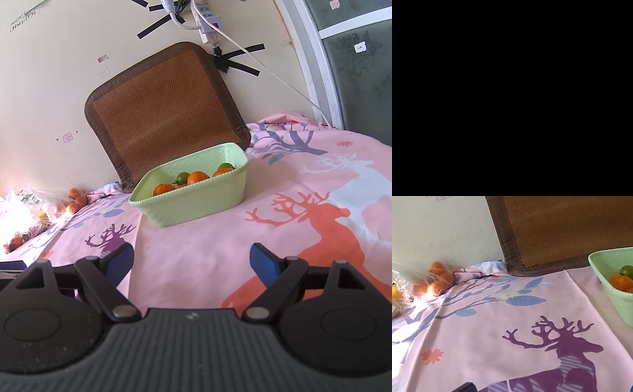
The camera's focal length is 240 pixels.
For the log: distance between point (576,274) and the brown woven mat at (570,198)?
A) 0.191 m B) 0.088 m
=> A
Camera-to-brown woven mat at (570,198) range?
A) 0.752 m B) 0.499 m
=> B
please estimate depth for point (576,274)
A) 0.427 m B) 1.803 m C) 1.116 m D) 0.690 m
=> A
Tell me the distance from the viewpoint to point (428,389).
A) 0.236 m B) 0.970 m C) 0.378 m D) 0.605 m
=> A
